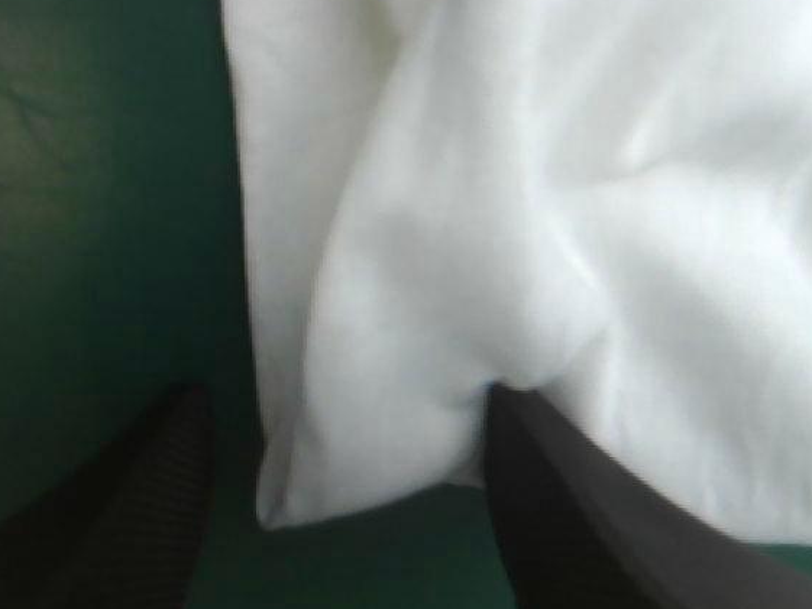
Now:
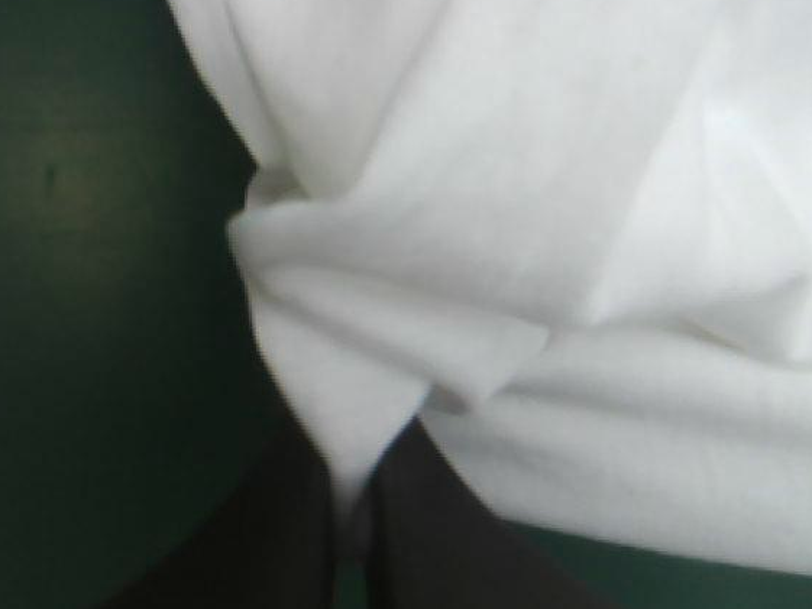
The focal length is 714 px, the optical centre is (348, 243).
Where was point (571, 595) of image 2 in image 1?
on the gripper
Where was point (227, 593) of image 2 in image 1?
on the gripper
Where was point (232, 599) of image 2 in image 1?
on the gripper
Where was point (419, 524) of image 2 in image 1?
on the gripper
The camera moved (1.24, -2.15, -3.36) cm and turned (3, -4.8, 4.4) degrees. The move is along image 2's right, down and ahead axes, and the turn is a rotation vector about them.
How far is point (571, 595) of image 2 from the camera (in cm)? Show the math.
Same point in image 1: it moves with the camera, so can't triangulate
Depth ≈ 6.2 cm
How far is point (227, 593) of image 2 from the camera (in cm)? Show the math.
Same point in image 1: it moves with the camera, so can't triangulate
Depth ≈ 6.2 cm
